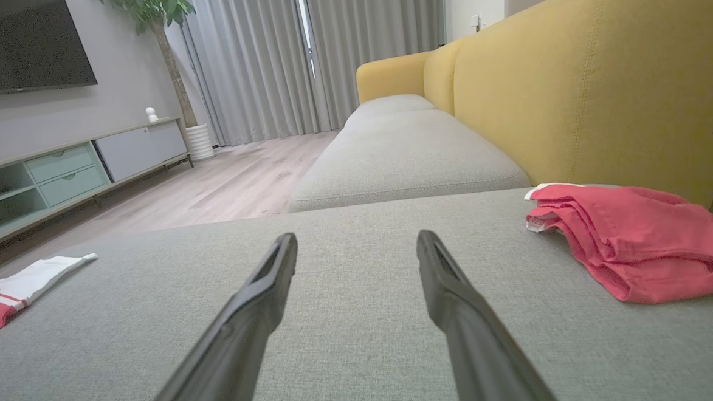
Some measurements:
Of the surface at (659, 325) and the surface at (236, 154), which is a longer way from the camera? Reply in plain English.
The surface at (236, 154) is further.
Depth-wise, which is further back, the surface at (77, 66) or the surface at (167, 51)? Reply in plain English.
The surface at (167, 51) lies farther out.
Estimate depth: the surface at (73, 123). Reply in plain English.
The depth is 2.20m.
From where this photo was taken, how far away is the surface at (74, 6)? Reply in plain English.
Somewhere near 2.27m.
depth from camera for the surface at (32, 172)
Reply in plain English.
1.62m from the camera.
What is the direct line distance between the surface at (659, 325) and the surface at (73, 123)? Reply in plain English.
About 3.16m, straight-line.
